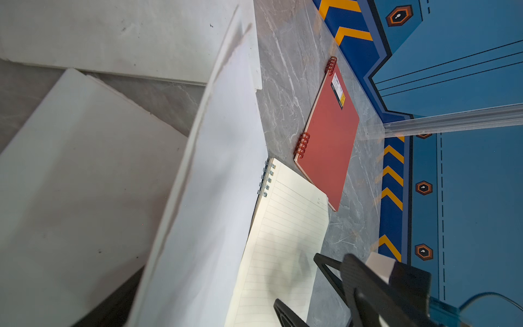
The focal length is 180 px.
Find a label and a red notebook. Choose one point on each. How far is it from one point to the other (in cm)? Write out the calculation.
Label: at (336, 86), depth ≈ 41.0 cm
Red notebook: at (325, 143), depth ≈ 37.5 cm
Gap across the image ≈ 12.9 cm
Depth gap = 41.0 − 37.5 = 3.5 cm
Total distance = √(gap across the image² + depth gap²) = √(12.9² + 3.5²) = 13.4 cm
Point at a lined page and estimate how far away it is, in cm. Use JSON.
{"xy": [276, 274], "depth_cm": 26.6}
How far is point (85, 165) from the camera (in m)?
0.132
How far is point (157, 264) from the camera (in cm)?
8.6
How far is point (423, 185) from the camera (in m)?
0.628
